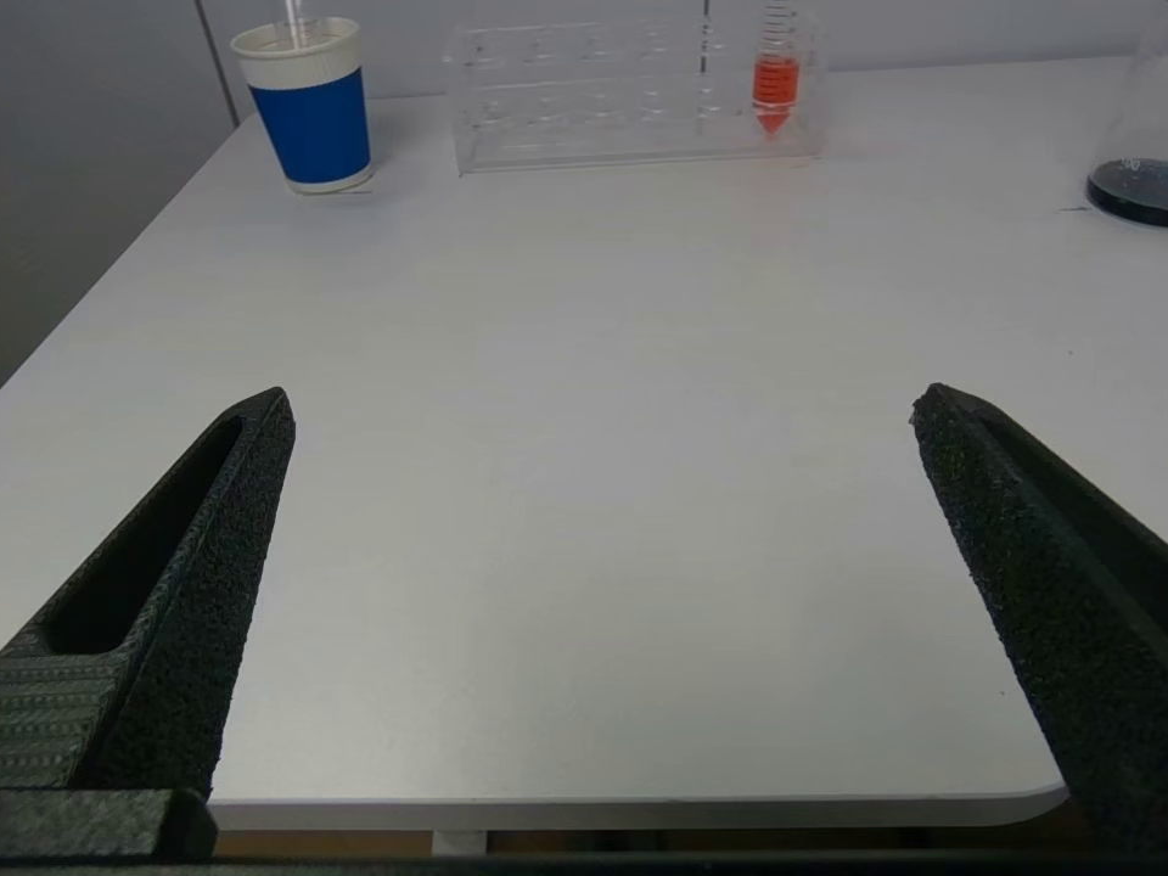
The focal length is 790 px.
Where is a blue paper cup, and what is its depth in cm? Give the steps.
Position in the image: (298, 59)
Edge pixels: (261, 113), (364, 100)
Apparent size = √((364 - 261)² + (113 - 100)²) = 104 px
Actual size ≈ 6.5 cm
Distance = focal length · actual size / apparent size = 790 · 6.5 / 104 = 49.4 cm
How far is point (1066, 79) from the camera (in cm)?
57.9
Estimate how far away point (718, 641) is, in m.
0.240
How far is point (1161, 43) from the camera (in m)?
0.385
